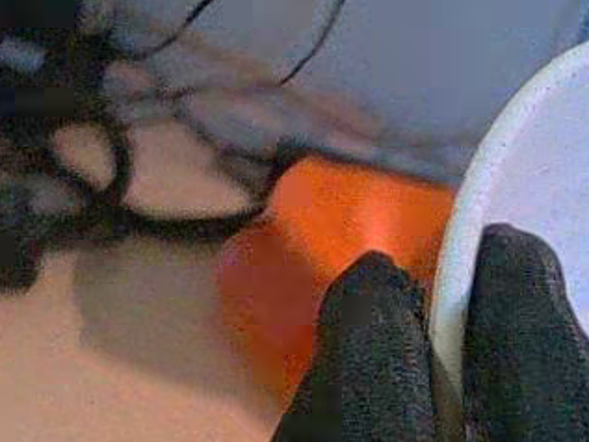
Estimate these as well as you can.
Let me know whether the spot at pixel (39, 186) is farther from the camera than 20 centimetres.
yes
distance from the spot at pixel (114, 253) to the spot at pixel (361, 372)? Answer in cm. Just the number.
35.4
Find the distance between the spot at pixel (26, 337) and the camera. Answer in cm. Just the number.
33.3
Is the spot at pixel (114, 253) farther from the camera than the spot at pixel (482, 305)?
yes
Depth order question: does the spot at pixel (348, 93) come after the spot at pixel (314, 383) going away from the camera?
yes
